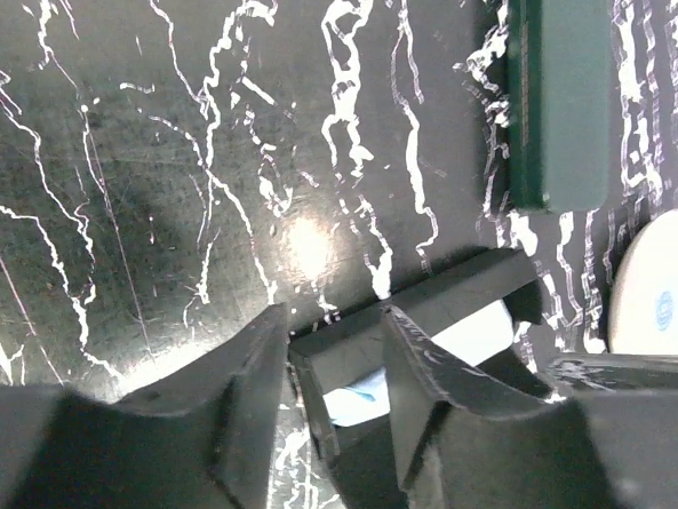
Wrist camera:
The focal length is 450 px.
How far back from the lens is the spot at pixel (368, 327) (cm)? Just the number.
22.5
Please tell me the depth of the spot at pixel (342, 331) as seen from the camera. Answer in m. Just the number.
0.226
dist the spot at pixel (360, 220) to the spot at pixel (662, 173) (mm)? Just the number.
349
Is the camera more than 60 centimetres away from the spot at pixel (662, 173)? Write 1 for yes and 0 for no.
0
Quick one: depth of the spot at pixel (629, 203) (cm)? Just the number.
39.2
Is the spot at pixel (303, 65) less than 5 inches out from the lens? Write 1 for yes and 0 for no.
0
